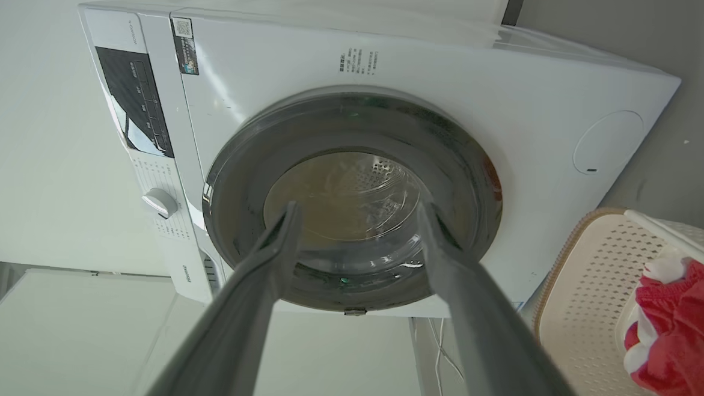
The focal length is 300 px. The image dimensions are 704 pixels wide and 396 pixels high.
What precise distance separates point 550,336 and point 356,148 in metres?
0.460

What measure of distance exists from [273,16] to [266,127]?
142 mm

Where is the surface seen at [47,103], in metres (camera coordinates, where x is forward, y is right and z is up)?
(0.922, -0.984, 0.307)

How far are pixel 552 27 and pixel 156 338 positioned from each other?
1.649 m

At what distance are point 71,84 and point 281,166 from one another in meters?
0.942

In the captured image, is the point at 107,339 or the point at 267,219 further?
the point at 107,339

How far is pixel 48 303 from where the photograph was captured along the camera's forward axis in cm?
120.7

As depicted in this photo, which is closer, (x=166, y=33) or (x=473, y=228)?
(x=166, y=33)

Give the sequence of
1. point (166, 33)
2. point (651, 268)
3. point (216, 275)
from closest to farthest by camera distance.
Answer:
point (166, 33)
point (651, 268)
point (216, 275)

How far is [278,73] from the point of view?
0.380m

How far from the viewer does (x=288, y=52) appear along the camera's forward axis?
36.5 centimetres

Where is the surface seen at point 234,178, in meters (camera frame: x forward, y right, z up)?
(0.426, -0.170, 0.029)

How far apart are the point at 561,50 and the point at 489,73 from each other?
142 millimetres

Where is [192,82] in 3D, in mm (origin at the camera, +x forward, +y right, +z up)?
(388, -212, 153)

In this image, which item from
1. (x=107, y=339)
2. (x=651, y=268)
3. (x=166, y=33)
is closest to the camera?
(x=166, y=33)

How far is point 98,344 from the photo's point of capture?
3.636 ft

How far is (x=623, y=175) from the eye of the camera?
502 millimetres

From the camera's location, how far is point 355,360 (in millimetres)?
1294

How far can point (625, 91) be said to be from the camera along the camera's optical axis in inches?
15.77

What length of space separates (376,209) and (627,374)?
1.589 ft

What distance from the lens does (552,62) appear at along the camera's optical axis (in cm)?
37.6

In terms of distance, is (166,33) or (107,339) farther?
(107,339)

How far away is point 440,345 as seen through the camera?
4.179 ft
